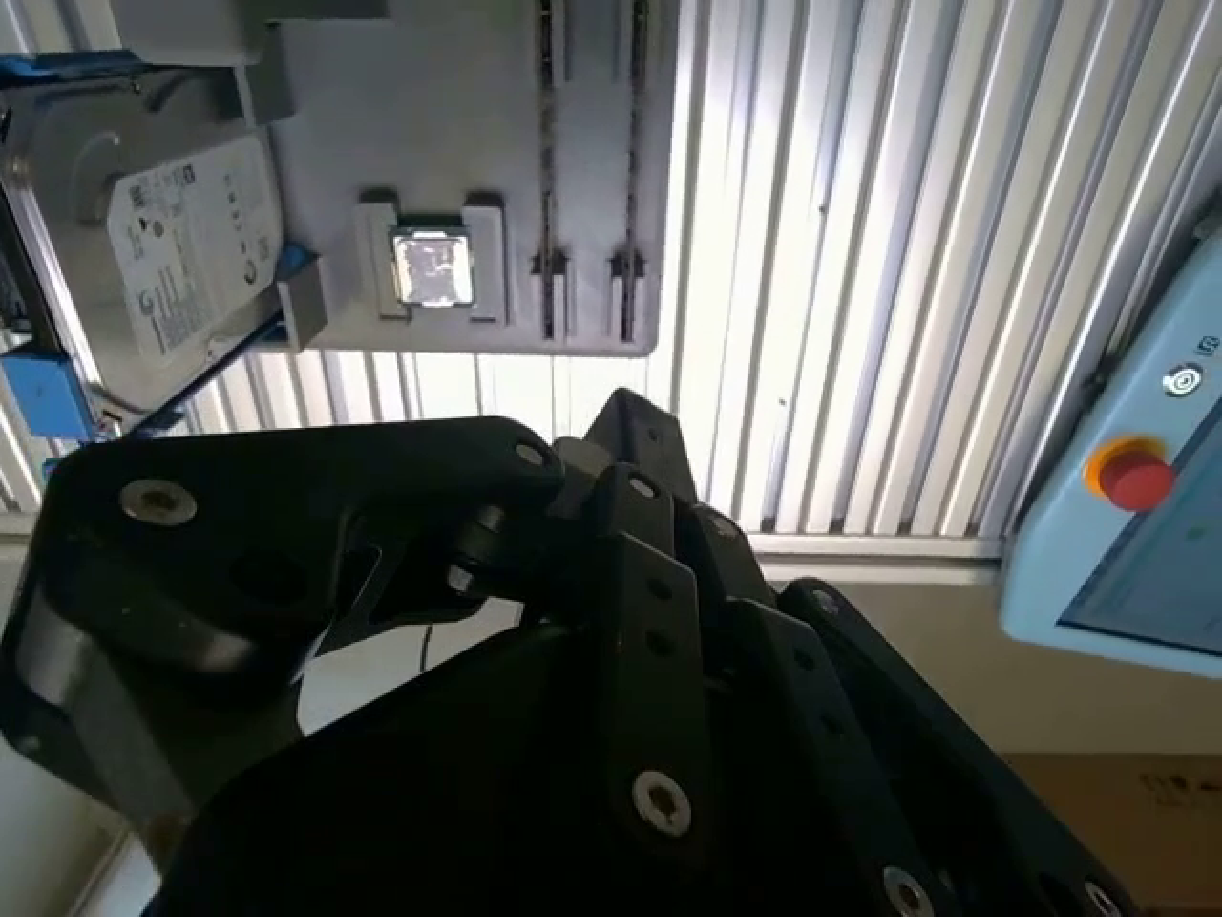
Let's figure out how wide the small square silver processor chip is. In meters, please. -> Roughly 0.035 m.
How far is the small square silver processor chip from where the picture was taken? In meters, please. -> That's 0.336 m.
How far away does the red button sit from the point where this was shot? In meters, please. -> Approximately 0.358 m.
